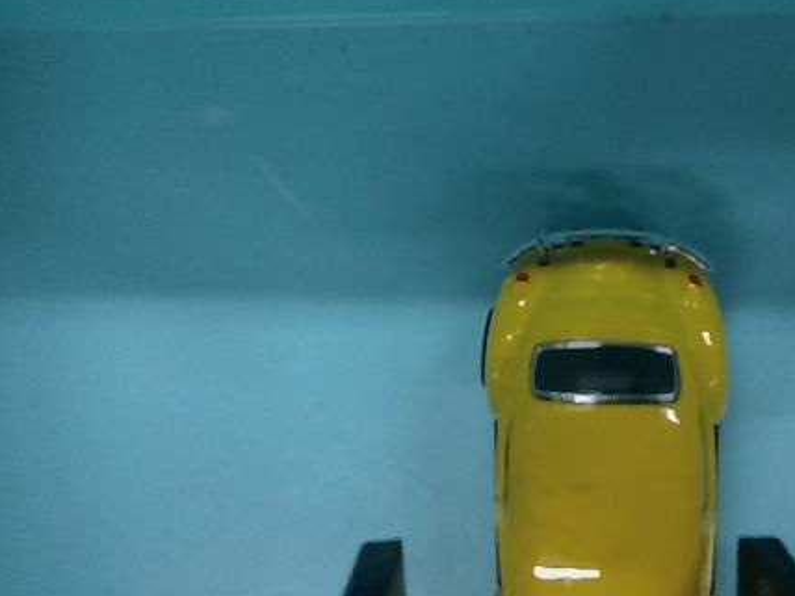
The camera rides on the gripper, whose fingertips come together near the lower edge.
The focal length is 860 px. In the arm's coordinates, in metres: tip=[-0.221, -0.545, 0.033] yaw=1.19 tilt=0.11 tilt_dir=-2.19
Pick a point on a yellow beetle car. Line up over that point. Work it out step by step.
Yellow beetle car: at (602, 359)
Spot straight below the gripper: (568, 581)
Error right in the image ≈ 0.007 m
Error up in the image ≈ 0.043 m
Image right, in the arm's axes = (cos(yaw), sin(yaw)) = (cos(1.19), sin(1.19)) = (0.372, 0.928)
Image up, in the arm's axes = (-sin(yaw), cos(yaw)) = (-0.928, 0.372)
Move = error right * image right + error up * image up = 0.007 * (0.372, 0.928) + 0.043 * (-0.928, 0.372) = (-0.037, 0.022) m
Target = tip + move = (-0.221, -0.545) + (-0.037, 0.022) = (-0.258, -0.523) m
Distance to move = sqrt((-0.037)^2 + 0.022^2) = 0.043 m
Already lined up (within 0.02 m)? 0.043 >= 0.02, so no
